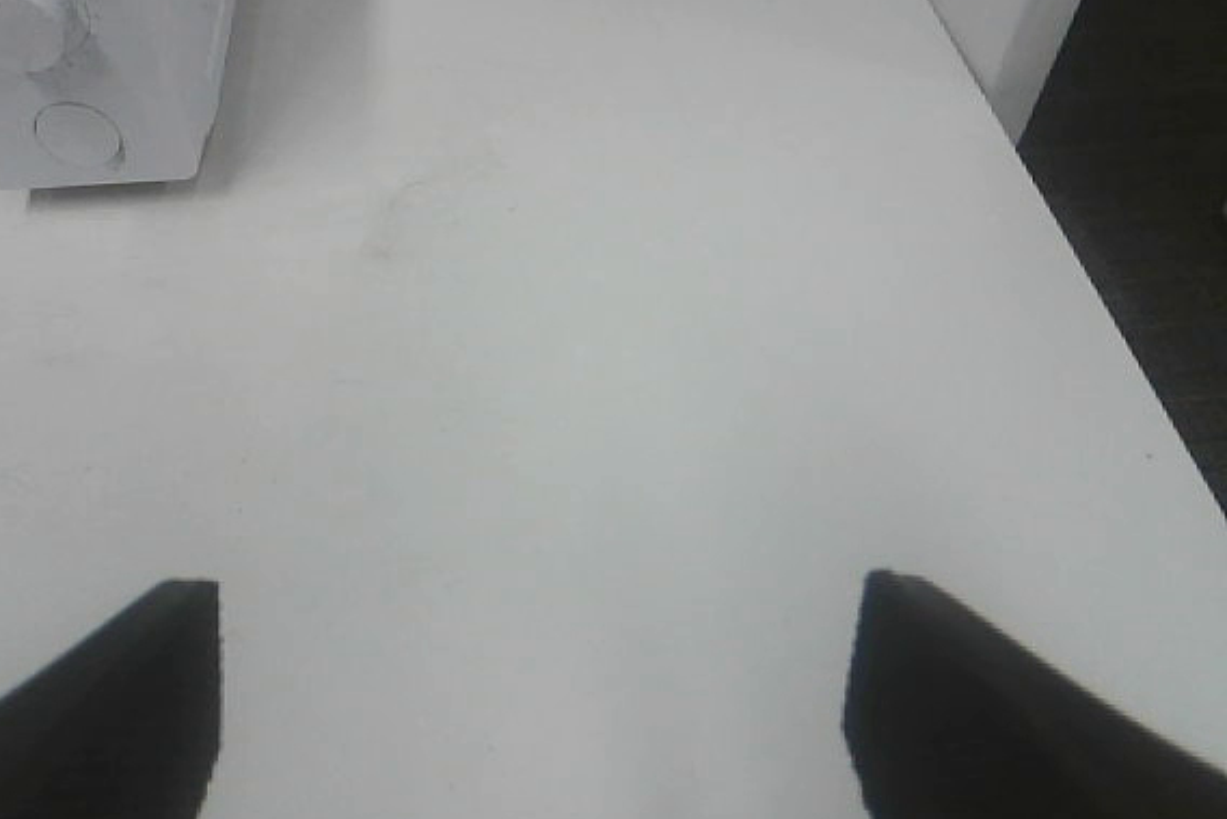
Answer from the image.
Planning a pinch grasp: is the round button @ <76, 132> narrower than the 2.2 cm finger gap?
nope
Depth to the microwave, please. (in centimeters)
42.5
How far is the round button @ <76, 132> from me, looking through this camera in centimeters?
48.2
